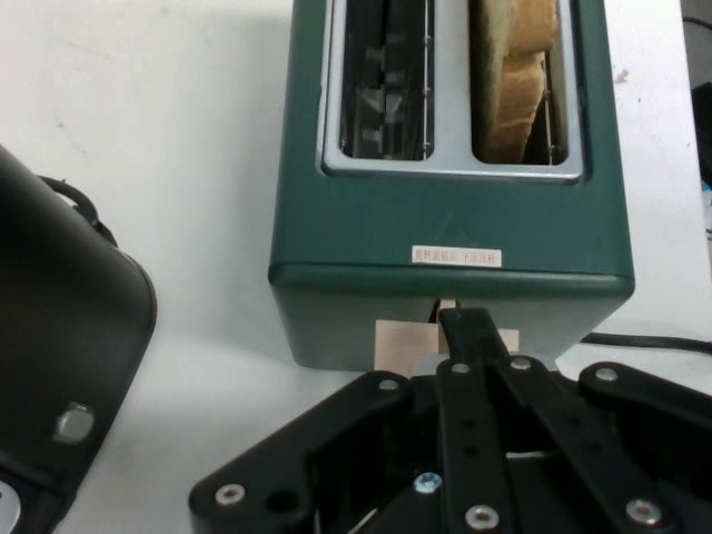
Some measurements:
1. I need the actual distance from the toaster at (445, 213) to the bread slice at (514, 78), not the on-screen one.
about 5.4cm
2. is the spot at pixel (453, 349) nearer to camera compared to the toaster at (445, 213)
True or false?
true
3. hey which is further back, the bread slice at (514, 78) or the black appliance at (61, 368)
the black appliance
